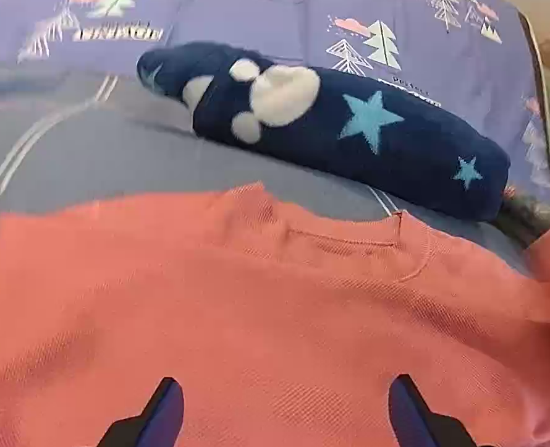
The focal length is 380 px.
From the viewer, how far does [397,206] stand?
317mm

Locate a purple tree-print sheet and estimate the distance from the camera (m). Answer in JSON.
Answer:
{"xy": [262, 6], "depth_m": 0.708}

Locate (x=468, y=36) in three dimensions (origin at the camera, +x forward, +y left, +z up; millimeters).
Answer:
(875, -523, 548)

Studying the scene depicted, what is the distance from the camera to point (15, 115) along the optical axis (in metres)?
0.326

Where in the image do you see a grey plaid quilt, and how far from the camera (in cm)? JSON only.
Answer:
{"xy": [46, 162], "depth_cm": 24.5}

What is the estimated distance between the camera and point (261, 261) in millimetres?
203

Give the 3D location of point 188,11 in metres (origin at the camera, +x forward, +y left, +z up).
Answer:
(0.666, 0.172, 0.431)

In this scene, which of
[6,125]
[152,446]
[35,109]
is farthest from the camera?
[35,109]

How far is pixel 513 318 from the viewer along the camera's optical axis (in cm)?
22.4

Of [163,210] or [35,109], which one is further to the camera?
[35,109]

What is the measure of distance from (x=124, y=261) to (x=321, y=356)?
4.12 inches

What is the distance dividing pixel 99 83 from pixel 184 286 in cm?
42.7

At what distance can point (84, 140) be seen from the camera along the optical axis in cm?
28.3

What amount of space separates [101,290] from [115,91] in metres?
0.396

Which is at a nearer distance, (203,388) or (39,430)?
(39,430)

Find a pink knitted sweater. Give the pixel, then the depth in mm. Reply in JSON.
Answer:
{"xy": [232, 316], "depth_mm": 168}

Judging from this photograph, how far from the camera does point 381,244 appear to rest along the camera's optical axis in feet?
0.828

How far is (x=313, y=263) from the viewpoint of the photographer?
0.711 ft

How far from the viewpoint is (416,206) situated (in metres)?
0.329
